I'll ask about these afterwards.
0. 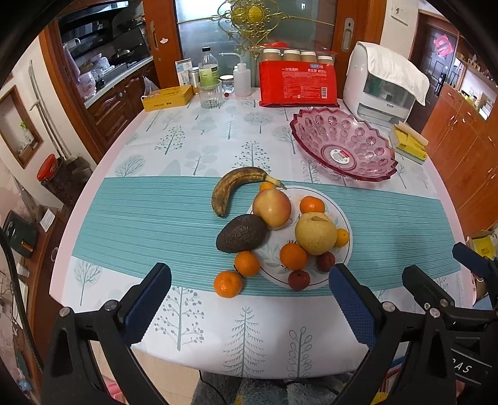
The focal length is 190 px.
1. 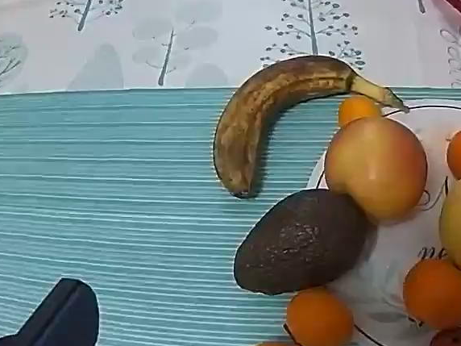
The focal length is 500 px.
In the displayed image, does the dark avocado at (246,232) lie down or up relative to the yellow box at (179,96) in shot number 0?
down
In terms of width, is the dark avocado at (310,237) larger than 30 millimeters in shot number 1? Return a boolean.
true
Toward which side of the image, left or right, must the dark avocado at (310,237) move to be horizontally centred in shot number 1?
left
